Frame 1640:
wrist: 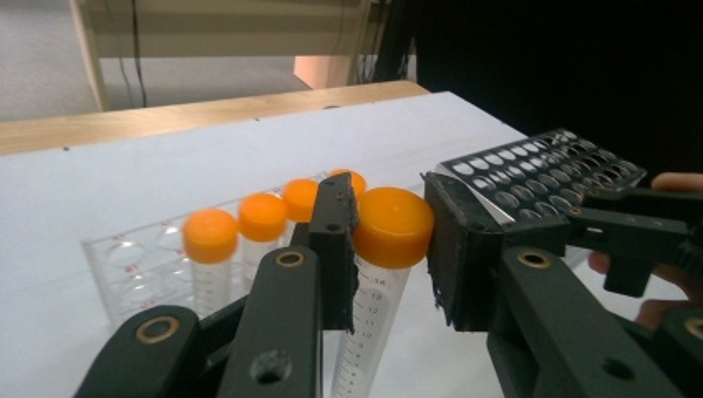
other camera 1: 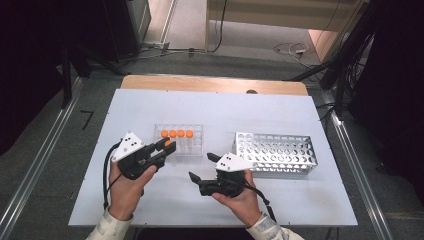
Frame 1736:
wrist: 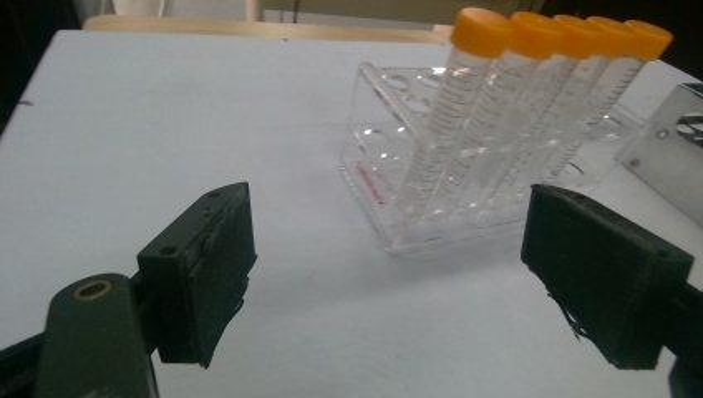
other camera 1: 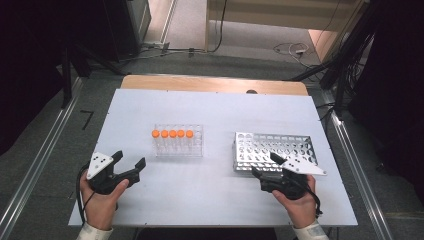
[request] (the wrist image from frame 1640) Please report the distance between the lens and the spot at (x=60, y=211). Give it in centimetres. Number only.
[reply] 28.4
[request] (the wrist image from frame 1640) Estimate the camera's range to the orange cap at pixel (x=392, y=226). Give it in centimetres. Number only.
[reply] 9.6
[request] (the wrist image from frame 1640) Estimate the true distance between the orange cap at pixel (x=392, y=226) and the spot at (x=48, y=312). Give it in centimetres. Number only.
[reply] 24.3
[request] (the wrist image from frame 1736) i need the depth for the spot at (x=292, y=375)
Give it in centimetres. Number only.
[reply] 14.7
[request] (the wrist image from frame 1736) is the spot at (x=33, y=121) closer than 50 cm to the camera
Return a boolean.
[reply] True
